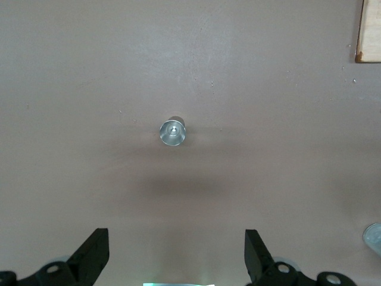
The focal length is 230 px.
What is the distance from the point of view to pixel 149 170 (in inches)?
22.00

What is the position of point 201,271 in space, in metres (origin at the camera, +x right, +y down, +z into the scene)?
(0.024, 0.344, 0.626)

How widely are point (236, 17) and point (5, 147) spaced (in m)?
0.599

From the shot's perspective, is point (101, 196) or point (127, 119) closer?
point (127, 119)

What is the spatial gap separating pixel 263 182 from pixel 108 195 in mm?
385

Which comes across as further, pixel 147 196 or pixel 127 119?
pixel 147 196

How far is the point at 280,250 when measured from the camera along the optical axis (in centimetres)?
61.7

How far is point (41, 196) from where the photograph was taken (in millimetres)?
567

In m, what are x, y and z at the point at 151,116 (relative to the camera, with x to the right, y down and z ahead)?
(-0.094, -0.066, 0.530)

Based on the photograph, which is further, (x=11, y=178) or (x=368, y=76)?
(x=11, y=178)

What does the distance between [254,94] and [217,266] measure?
1.509ft

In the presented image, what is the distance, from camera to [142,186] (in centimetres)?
56.7

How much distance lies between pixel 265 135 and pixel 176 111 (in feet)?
0.709

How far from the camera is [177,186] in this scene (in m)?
0.569

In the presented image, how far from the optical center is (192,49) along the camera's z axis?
1.637ft

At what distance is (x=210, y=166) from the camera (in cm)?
56.0

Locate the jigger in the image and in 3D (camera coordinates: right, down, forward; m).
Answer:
(172,132), at (-0.037, -0.023, 0.426)

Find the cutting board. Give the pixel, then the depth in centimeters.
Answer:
(370, 32), 48.2 centimeters

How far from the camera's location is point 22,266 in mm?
610
